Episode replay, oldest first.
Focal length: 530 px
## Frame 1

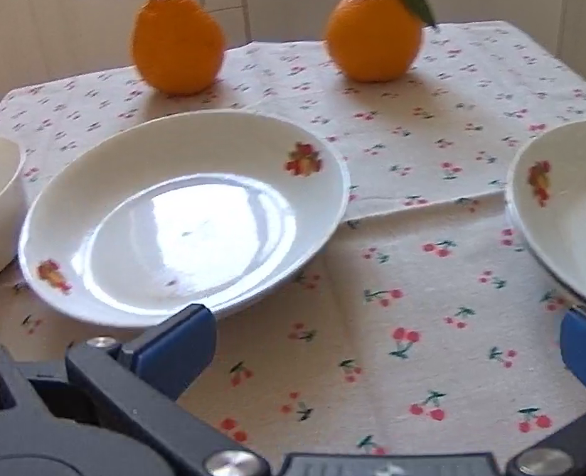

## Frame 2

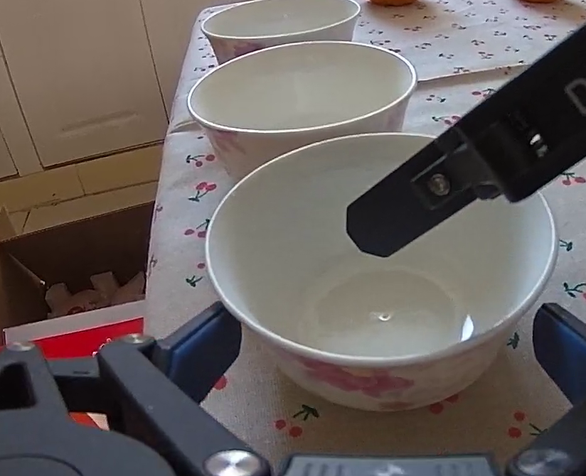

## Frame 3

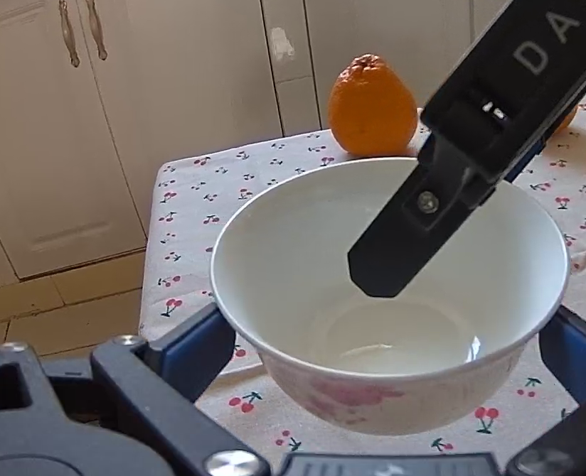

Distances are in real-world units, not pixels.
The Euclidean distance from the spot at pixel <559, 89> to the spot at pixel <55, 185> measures 47.2 inches.
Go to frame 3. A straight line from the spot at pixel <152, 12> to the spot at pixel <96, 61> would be 6.1 inches long.
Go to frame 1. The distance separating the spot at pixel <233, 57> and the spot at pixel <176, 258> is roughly 11.0 inches.
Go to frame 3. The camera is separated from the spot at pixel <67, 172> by 43.8 inches.
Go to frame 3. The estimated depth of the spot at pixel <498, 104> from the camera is 3.5 inches.
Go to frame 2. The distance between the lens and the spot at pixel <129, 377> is 3.6 inches.
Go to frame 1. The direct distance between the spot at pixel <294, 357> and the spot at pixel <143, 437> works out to 6.3 inches.
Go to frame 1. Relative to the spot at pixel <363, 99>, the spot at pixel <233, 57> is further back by 3.5 inches.
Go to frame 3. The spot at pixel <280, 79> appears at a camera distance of 42.9 inches.
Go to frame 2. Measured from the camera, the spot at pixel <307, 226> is 7.6 inches away.
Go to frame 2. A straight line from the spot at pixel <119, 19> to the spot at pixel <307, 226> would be 43.2 inches long.
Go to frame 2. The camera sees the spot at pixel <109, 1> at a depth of 41.7 inches.
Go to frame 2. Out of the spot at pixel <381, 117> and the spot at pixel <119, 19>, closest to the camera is the spot at pixel <381, 117>.
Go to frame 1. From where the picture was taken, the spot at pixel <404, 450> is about 7.5 inches away.
